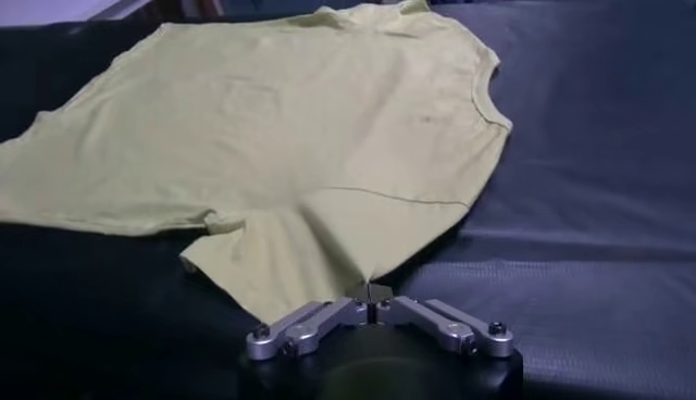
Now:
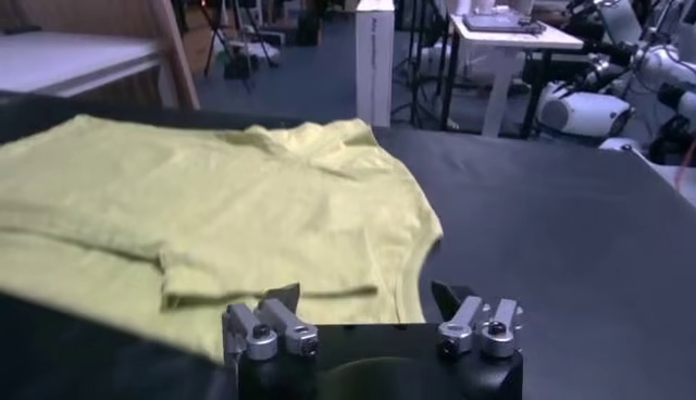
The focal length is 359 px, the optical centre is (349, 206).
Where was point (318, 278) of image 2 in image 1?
[409, 103]
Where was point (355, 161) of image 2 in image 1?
[414, 24]
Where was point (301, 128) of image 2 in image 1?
[359, 7]
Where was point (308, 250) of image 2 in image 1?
[396, 88]
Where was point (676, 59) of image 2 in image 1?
out of view
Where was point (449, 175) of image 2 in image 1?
[502, 23]
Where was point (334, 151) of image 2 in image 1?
[394, 19]
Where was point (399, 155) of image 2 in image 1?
[454, 14]
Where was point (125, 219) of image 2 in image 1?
[246, 88]
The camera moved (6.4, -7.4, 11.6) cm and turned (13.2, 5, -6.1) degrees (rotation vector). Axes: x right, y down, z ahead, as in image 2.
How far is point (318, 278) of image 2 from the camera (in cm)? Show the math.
Same point in image 1: (409, 103)
Lens distortion: small
With the camera's turn undone = (409, 103) rotated by (-13.2, -5, 6.1) degrees = (381, 194)
Disparity in y = 194 − 278 = -84 px
Pixels from centre = 194 − 206 = -12 px
Depth = (focal length × move down − pixels from centre × move ahead) / disparity = (359 × (-7.4) − (-12) × 11.6) / (-84) = (-2656.6 − (-139.2)) / (-84) = -2517.4 / (-84) = 30.0 cm
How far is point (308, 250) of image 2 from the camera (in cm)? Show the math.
Same point in image 1: (396, 88)
Lens distortion: small
With the camera's turn undone = (396, 88) rotated by (-13.2, -5, 6.1) degrees = (370, 179)
Disparity in y = 179 − 250 = -71 px
Pixels from centre = 179 − 206 = -27 px
Depth = (focal length × move down − pixels from centre × move ahead) / disparity = (359 × (-7.4) − (-27) × 11.6) / (-71) = (-2656.6 − (-313.2)) / (-71) = -2343.4 / (-71) = 33.0 cm
